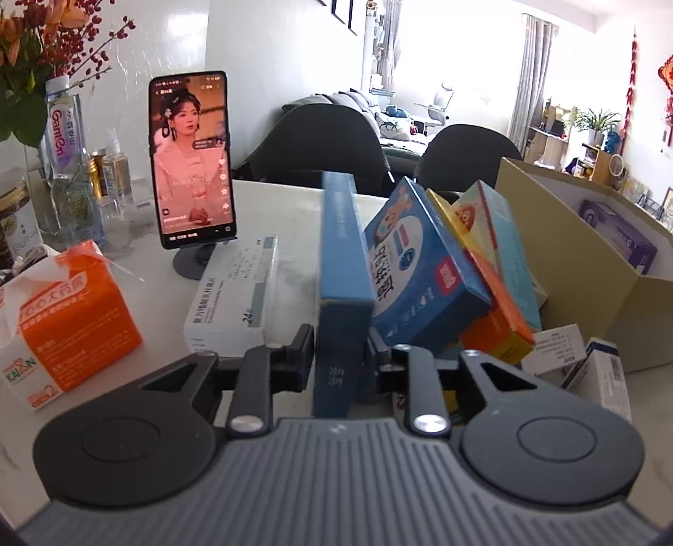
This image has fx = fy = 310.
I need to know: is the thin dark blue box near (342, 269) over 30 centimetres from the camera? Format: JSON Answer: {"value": false}
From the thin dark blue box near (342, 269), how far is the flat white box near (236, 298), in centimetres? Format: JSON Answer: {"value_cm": 13.9}
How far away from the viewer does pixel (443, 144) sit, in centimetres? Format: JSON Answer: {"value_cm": 96.9}
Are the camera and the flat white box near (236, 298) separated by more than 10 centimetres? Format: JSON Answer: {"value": true}
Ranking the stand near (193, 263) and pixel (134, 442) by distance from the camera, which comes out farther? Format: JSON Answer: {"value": "stand near (193, 263)"}
